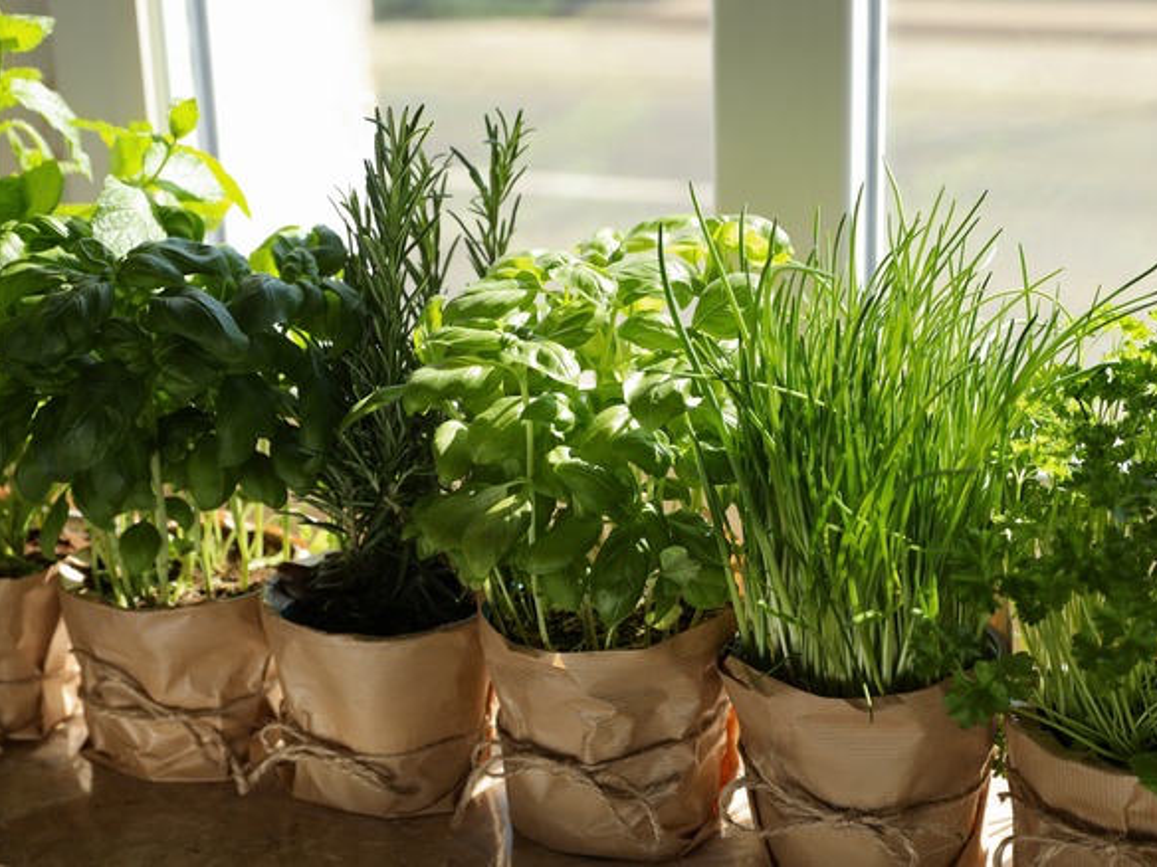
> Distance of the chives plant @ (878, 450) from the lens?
1.2 m
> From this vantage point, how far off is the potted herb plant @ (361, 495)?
1.3 m
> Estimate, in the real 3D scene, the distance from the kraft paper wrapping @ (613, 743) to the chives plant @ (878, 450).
0.2 m
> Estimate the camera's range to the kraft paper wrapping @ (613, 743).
1.3 m
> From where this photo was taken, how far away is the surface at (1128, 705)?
1.2 m
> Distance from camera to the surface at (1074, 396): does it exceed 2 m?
no
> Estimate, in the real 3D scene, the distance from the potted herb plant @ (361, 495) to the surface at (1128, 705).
0.4 m
